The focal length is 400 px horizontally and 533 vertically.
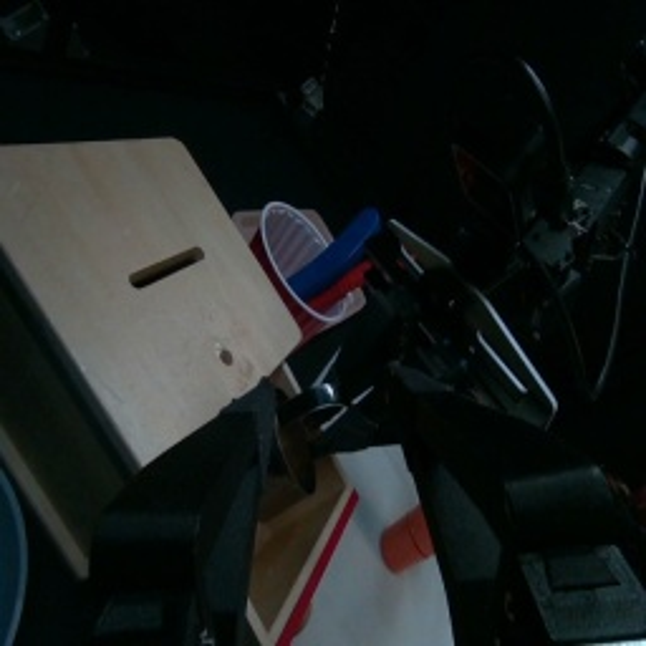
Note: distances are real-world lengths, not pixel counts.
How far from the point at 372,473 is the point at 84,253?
0.35m

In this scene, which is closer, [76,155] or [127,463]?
[127,463]

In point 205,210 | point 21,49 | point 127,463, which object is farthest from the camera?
point 21,49

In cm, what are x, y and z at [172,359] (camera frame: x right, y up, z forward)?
(-7.6, -1.3, 20.0)

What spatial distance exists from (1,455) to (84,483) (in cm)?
4.9

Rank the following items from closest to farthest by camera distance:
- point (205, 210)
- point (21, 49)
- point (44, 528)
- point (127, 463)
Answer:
point (127, 463) → point (44, 528) → point (205, 210) → point (21, 49)

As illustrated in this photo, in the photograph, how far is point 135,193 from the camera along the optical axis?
0.764 feet

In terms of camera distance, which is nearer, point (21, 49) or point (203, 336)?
point (203, 336)

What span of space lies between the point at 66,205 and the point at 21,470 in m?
0.11

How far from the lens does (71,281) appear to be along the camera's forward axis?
0.18m

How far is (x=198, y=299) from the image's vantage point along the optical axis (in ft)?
0.76

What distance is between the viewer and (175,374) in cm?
19.7

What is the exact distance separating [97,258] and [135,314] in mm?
28

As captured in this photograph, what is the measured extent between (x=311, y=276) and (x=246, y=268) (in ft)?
0.32

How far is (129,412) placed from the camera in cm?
17.2

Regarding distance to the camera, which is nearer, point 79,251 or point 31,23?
point 79,251

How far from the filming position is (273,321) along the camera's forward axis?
10.71 inches

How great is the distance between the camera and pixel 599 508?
0.07 m

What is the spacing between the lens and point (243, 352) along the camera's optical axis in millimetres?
238

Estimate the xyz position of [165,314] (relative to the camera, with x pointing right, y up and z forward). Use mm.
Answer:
(-84, 5, 209)

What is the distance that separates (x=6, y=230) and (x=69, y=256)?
24mm

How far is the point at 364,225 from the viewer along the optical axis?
1.234 feet

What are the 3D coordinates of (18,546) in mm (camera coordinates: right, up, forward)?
(-141, -76, 181)
